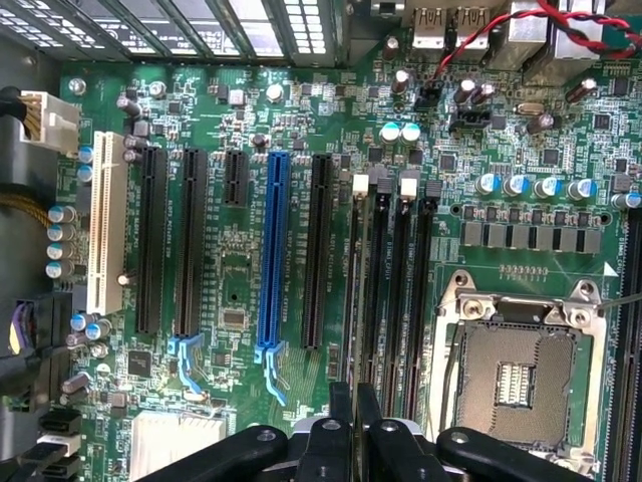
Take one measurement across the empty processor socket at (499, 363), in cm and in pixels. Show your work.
Actual span ~ 7.7 cm
Endpoints: (432, 358), (601, 372)
Apparent span = sqrt((601 - 432)**2 + (372 - 358)**2) = 170 px
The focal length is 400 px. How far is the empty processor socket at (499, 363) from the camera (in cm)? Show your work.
Depth = focal length * actual span / apparent span = 400 * 7.7 / 170 = 18.1 cm
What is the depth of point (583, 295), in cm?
18.0
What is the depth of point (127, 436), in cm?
20.3
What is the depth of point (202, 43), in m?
0.174
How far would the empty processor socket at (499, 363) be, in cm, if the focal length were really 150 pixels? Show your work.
Depth = focal length * actual span / apparent span = 150 * 7.7 / 170 = 6.8 cm
